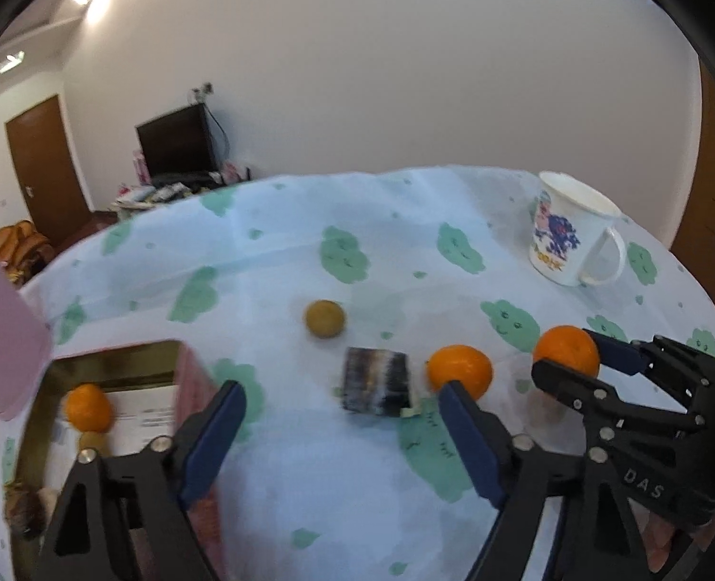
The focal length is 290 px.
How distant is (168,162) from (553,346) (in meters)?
2.049

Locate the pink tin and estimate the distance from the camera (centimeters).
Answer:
[112,356], 13.9 centimeters

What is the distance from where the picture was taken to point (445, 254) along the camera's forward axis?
0.287 m

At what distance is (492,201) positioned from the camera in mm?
313

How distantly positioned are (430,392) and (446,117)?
3.753ft

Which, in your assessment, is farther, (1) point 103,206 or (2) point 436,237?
(1) point 103,206

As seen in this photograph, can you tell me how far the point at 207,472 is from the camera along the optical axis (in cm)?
6.3

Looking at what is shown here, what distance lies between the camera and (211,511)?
101 millimetres

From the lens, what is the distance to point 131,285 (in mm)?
236

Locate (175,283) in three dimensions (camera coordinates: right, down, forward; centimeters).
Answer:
(-17.8, -0.9, 24.6)

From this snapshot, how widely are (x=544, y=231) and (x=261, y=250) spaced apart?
283 millimetres

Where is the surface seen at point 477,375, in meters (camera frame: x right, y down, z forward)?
(0.068, 0.047, 0.149)

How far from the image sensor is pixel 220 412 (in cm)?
8.0

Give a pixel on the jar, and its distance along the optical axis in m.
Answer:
(377, 381), 0.139 m

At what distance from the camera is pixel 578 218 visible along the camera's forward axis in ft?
0.666

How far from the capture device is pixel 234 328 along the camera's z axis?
0.212 m

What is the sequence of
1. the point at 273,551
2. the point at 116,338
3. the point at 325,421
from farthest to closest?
the point at 116,338
the point at 325,421
the point at 273,551

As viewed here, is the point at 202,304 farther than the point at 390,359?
Yes

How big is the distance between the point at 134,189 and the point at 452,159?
214.1cm
